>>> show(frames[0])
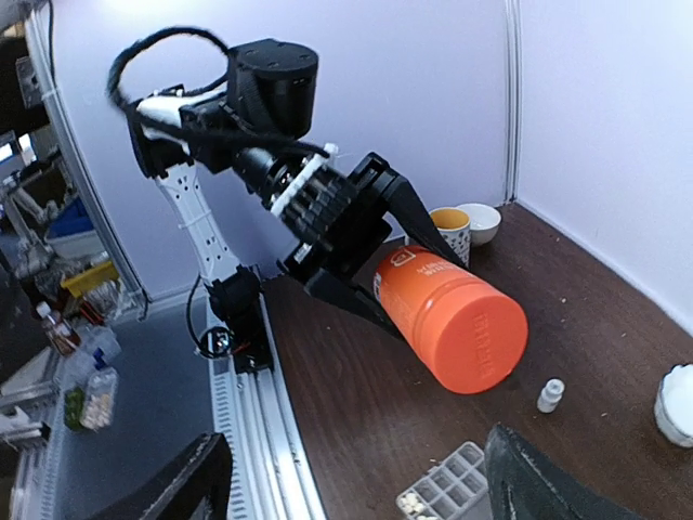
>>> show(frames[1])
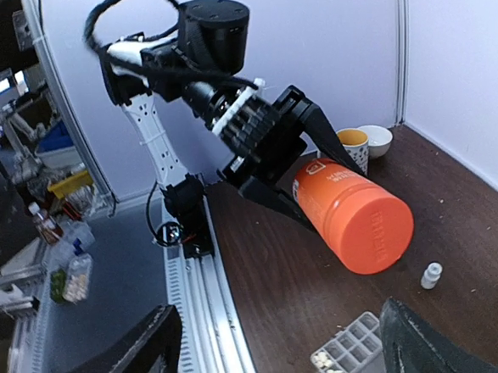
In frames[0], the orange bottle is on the right.
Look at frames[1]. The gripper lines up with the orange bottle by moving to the right.
